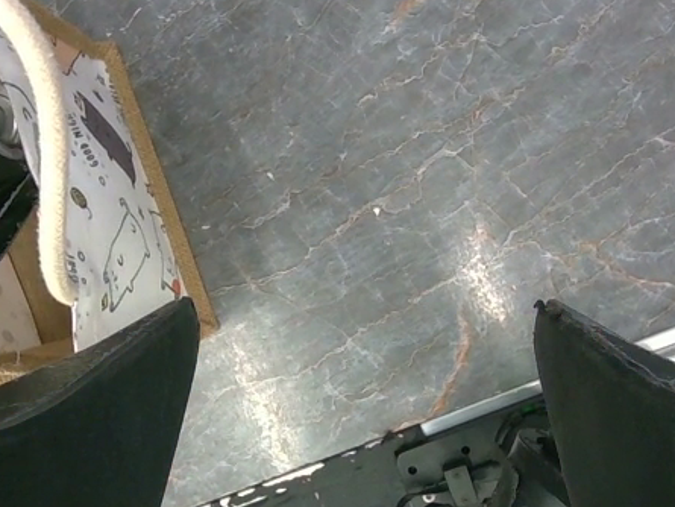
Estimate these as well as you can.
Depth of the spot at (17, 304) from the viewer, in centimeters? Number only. 43.7
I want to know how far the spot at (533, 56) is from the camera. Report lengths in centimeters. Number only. 39.6
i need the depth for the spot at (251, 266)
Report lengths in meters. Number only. 0.429
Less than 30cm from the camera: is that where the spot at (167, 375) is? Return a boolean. True
